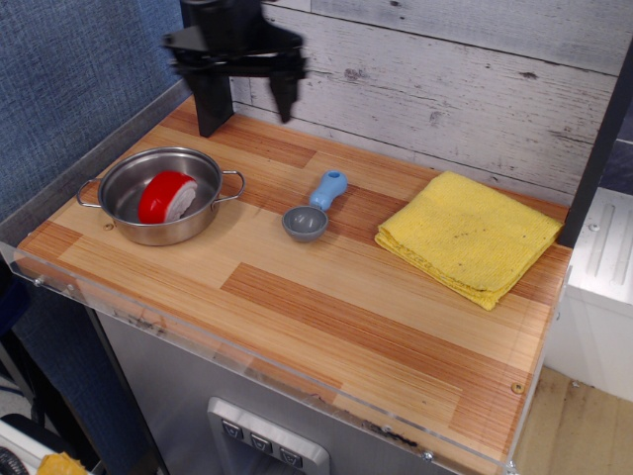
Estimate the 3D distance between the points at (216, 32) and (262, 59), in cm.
4.2
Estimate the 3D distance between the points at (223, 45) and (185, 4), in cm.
3.9
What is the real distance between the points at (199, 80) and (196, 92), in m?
0.013
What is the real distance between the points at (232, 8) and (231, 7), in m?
0.002
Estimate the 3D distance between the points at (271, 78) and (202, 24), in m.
0.057
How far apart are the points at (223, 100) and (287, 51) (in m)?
0.092
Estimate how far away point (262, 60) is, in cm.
41.7
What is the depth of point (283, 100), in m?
0.426
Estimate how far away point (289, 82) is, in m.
0.411
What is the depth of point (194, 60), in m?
0.425
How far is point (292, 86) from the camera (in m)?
0.418
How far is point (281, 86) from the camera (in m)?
0.413
